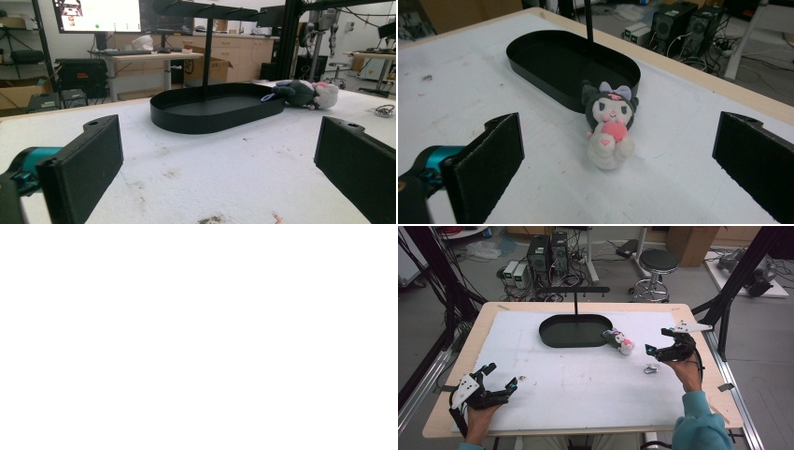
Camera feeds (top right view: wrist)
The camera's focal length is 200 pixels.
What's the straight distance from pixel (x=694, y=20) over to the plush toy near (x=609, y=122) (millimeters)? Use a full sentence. A straight line from pixel (x=694, y=20) to the plush toy near (x=609, y=122) would be 1585 millimeters long.
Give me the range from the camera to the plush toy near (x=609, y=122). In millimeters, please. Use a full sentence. The camera sees the plush toy near (x=609, y=122) at a depth of 234 millimeters.
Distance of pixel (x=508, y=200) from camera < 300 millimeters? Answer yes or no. yes
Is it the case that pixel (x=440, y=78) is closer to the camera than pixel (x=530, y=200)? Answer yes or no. no
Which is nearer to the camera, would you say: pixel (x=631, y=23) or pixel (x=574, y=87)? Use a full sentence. Between pixel (x=574, y=87) and pixel (x=631, y=23), the nearer to the camera turns out to be pixel (x=574, y=87).
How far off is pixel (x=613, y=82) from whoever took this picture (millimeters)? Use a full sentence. The depth at pixel (x=613, y=82) is 374 millimeters.
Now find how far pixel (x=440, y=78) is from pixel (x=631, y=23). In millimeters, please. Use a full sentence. The segment joining pixel (x=631, y=23) and pixel (x=440, y=78) has a length of 2207 millimeters.
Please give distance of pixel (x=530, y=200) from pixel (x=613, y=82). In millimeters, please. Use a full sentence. From pixel (x=530, y=200) to pixel (x=613, y=82) it is 238 millimeters.
